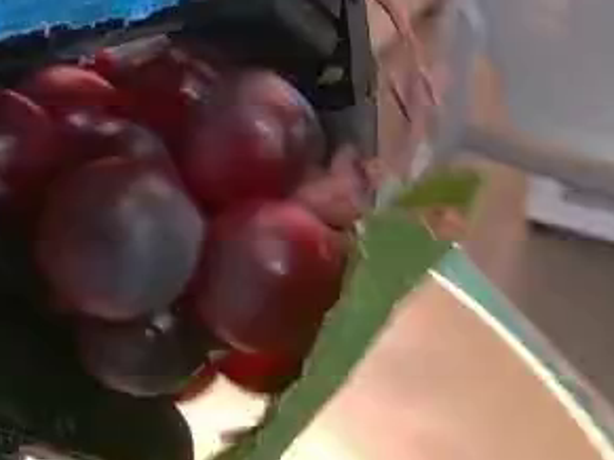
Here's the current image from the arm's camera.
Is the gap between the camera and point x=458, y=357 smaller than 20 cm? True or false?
false
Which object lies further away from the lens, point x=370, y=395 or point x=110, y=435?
The farther one is point x=370, y=395.
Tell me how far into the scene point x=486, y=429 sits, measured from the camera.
Looks like 27 cm.
